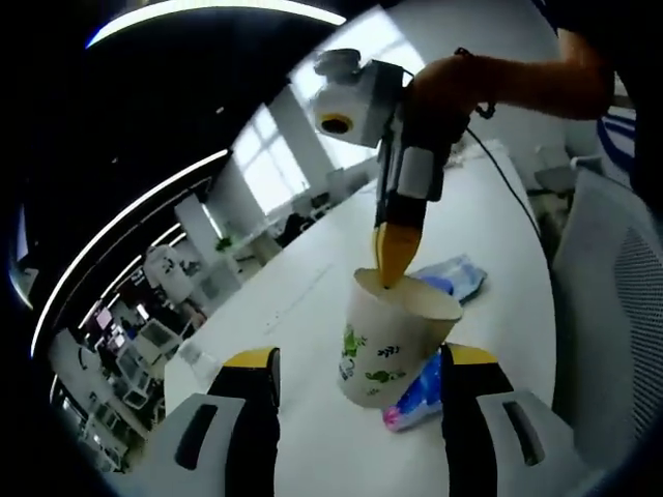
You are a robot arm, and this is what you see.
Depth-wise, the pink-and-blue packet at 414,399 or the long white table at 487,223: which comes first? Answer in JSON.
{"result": "pink-and-blue packet"}
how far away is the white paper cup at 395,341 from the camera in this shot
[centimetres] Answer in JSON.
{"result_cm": 10.7}
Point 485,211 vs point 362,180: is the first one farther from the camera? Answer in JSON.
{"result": false}
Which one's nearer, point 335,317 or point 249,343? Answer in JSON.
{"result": "point 335,317"}
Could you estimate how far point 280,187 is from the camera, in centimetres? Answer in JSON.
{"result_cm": 376.7}
